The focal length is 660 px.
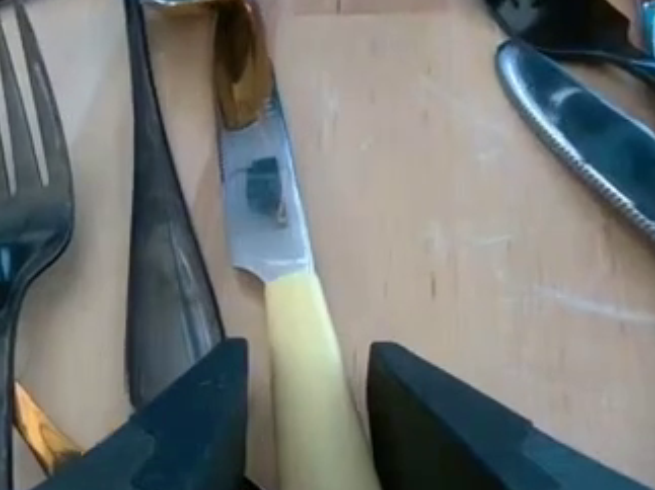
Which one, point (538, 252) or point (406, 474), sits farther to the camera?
point (538, 252)

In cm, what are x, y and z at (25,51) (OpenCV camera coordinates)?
(-8.8, -5.7, 18.4)

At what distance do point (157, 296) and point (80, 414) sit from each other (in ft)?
0.091

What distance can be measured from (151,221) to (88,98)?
5.8 centimetres

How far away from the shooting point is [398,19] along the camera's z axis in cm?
19.2

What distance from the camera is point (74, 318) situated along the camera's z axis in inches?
5.39

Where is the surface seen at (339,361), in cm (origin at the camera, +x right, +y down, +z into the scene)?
(0.2, 2.2, 12.2)

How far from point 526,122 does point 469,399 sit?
9.9 cm

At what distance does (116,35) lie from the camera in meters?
0.197

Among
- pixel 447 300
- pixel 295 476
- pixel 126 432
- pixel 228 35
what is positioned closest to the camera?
pixel 126 432

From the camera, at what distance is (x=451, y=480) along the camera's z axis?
7.3 cm

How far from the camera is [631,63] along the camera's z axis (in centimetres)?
17.0

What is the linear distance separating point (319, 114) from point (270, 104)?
1.3 cm

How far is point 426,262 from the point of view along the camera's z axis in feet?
0.467

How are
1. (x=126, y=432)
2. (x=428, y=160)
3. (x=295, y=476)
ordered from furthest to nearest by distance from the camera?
(x=428, y=160) → (x=295, y=476) → (x=126, y=432)

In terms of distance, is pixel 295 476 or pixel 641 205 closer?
pixel 295 476

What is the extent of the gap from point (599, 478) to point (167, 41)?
0.168 meters

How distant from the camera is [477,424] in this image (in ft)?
0.251

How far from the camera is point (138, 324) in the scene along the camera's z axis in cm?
12.9

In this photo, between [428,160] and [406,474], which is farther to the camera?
[428,160]

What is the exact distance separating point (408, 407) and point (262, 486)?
0.039 meters

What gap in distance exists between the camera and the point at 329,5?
198 mm

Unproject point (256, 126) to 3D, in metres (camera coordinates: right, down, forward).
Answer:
(-0.018, -0.030, 0.164)
